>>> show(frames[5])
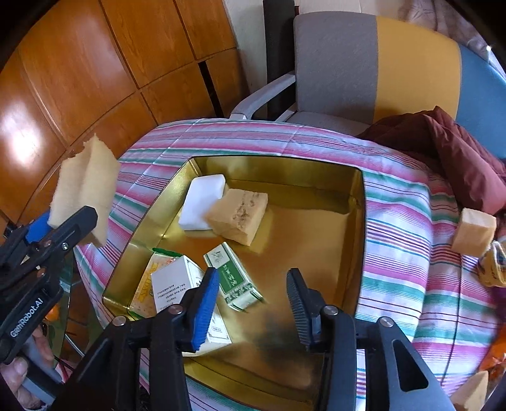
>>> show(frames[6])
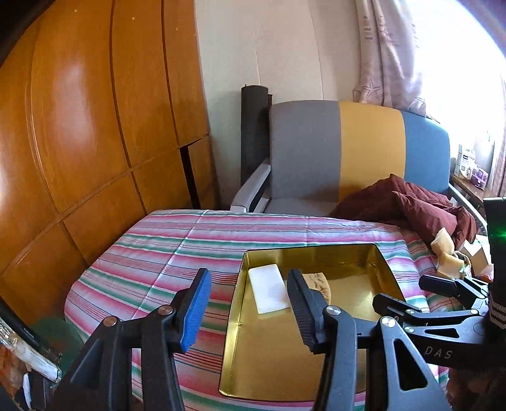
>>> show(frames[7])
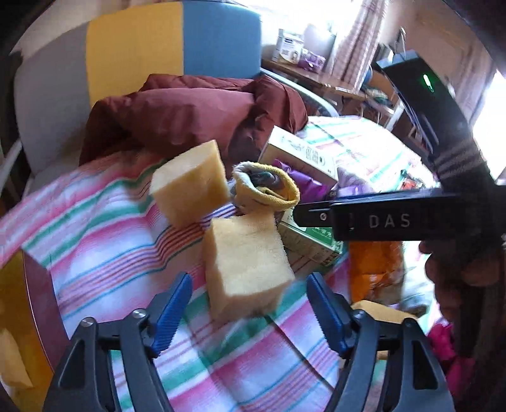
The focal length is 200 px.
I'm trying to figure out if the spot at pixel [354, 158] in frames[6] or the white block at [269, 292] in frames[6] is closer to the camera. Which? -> Of the spot at pixel [354, 158] in frames[6] and the white block at [269, 292] in frames[6], the lower depth value goes to the white block at [269, 292] in frames[6].
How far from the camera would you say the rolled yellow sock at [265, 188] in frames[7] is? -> The distance between the camera and the rolled yellow sock at [265, 188] in frames[7] comes out to 177 millimeters.
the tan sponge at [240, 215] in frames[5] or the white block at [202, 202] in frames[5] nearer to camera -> Comparing the tan sponge at [240, 215] in frames[5] with the white block at [202, 202] in frames[5], the nearer to the camera is the tan sponge.
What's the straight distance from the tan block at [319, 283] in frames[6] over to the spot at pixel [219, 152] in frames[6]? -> The tan block at [319, 283] in frames[6] and the spot at pixel [219, 152] in frames[6] sit about 1312 millimeters from each other.
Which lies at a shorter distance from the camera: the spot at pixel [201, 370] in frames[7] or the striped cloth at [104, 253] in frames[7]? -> Checking the spot at pixel [201, 370] in frames[7] against the striped cloth at [104, 253] in frames[7], the one with less depth is the spot at pixel [201, 370] in frames[7].
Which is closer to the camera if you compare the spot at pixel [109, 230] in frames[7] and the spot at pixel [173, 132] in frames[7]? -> Of the spot at pixel [109, 230] in frames[7] and the spot at pixel [173, 132] in frames[7], the camera is closer to the spot at pixel [109, 230] in frames[7].
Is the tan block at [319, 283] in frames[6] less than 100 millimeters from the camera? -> no
